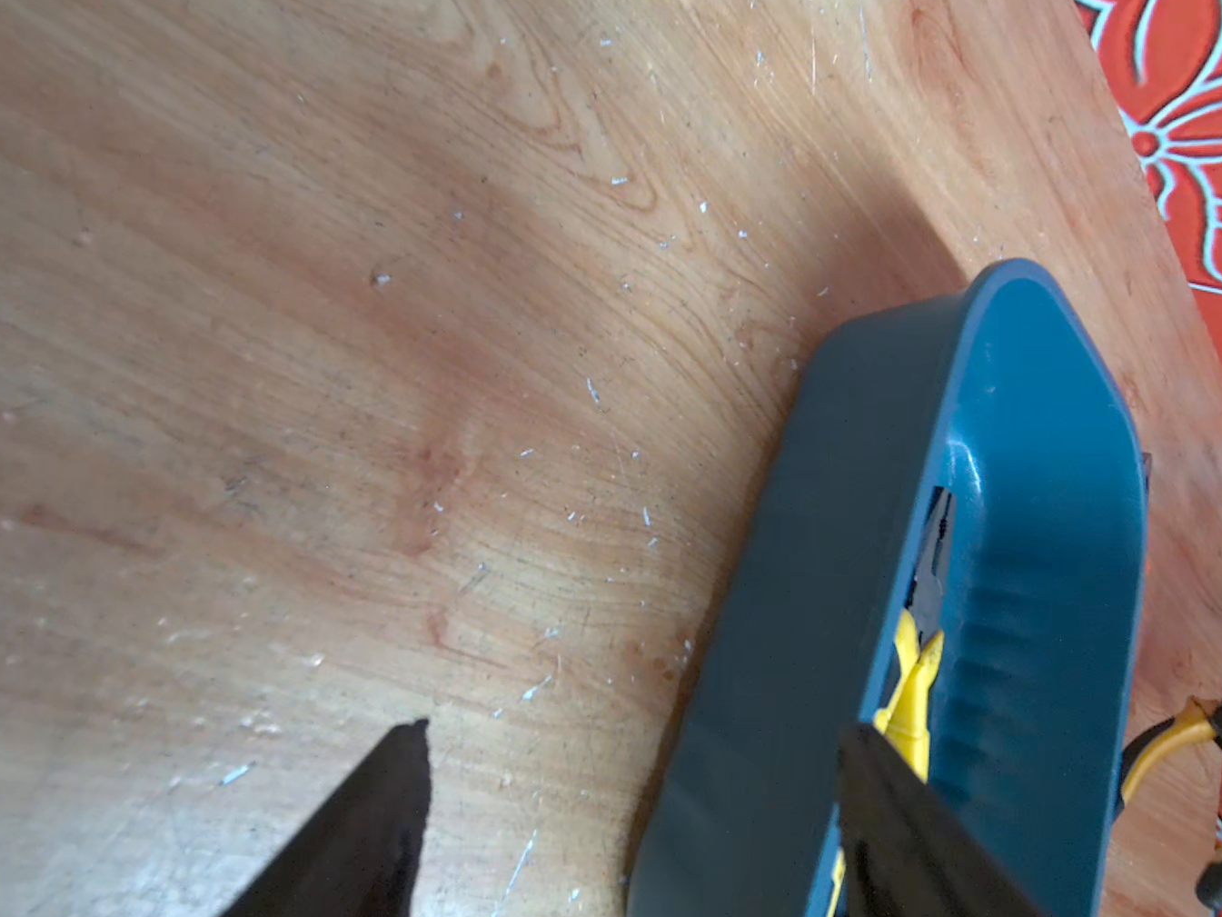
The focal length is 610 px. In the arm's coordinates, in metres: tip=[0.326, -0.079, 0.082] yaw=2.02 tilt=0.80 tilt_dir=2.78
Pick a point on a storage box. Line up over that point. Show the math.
Storage box: pixel (783, 587)
Spot straight below the gripper: (461, 641)
Offset right in the picture ≈ 0.084 m
Offset up in the picture ≈ 0.005 m
Picture right, in the arm's axes = (cos(yaw), sin(yaw)) = (cos(2.02), sin(2.02)) = (-0.434, 0.901)
Picture up, in the arm's axes = (-sin(yaw), cos(yaw)) = (-0.901, -0.434)
Move = offset right × picture right + offset up × picture up = 0.084 × (-0.434, 0.901) + 0.005 × (-0.901, -0.434) = (-0.041, 0.074) m
New position = tip + move = (0.326, -0.079) + (-0.041, 0.074) = (0.285, -0.005) m
Distance to move = √((-0.041)² + 0.074²) = 0.085 m
Lined up already (within 0.02 m)? 0.085 ≥ 0.02, so no
